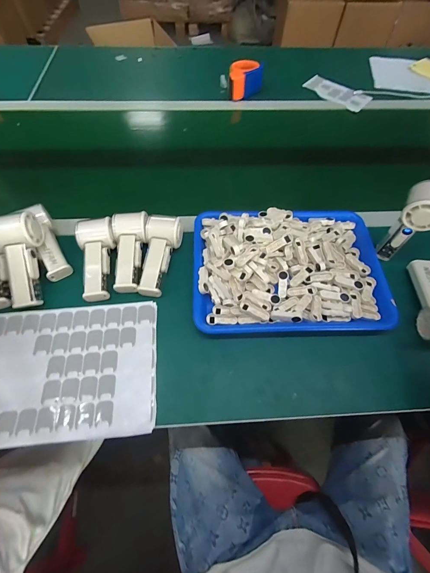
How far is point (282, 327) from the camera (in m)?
0.477
